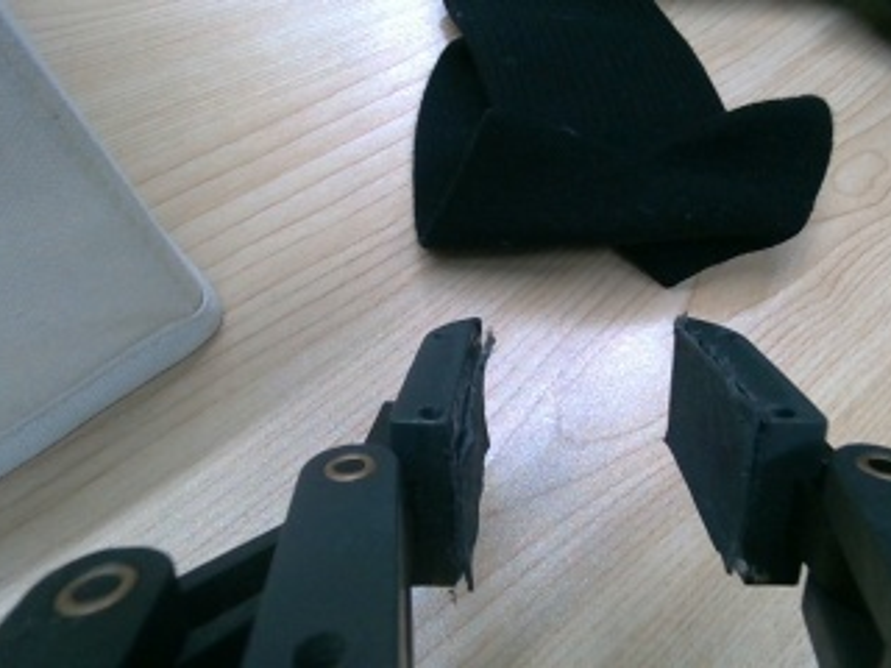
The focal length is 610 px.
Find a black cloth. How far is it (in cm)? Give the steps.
Position in the image: (586, 146)
Endpoints: (420, 105), (824, 170)
Apparent span = √((824 - 420)² + (170 - 105)²) = 409 px
Physical span ≈ 11.9 cm
Depth = focal length × physical span / apparent span = 610 × 11.9 / 409 = 17.7 cm
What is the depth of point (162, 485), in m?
0.129
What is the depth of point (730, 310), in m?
0.159
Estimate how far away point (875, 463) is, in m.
0.069
